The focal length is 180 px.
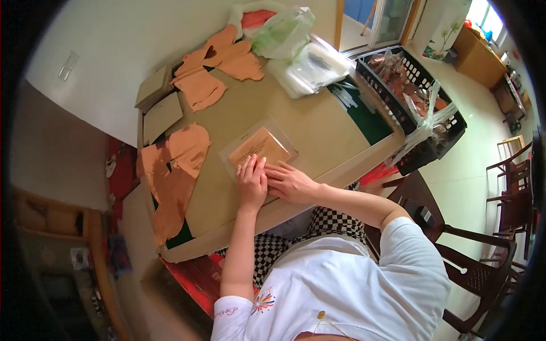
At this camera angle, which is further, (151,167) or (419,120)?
(151,167)

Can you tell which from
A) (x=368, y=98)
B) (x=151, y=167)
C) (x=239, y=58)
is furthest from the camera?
(x=239, y=58)

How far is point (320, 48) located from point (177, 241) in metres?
0.875

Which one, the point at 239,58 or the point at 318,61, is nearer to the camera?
the point at 318,61

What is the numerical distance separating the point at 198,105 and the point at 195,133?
0.392 feet

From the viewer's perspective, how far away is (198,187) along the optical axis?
0.497m

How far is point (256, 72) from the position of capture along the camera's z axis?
57.2 cm

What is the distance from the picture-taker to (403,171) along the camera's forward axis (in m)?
0.596

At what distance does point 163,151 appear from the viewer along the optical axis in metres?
0.553

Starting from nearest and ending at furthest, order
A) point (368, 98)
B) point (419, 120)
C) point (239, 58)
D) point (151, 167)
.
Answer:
point (419, 120) < point (368, 98) < point (151, 167) < point (239, 58)

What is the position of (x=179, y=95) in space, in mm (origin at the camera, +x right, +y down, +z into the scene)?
(-401, -302, 592)

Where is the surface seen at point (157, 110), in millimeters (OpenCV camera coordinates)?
(-514, -250, 588)

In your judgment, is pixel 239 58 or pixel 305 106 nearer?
pixel 305 106

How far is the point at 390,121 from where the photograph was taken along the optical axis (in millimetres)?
461

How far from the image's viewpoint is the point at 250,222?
1.340 ft

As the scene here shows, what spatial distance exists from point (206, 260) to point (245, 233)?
458 mm

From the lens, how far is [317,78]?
50.7 centimetres

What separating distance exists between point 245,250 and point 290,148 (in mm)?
291

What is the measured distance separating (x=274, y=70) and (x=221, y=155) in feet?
1.172

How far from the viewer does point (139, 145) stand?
1.951 ft

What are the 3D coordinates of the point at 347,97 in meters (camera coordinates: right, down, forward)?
(0.226, -0.232, 0.504)

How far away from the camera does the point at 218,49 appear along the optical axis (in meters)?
0.688

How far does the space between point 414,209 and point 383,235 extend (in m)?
0.683
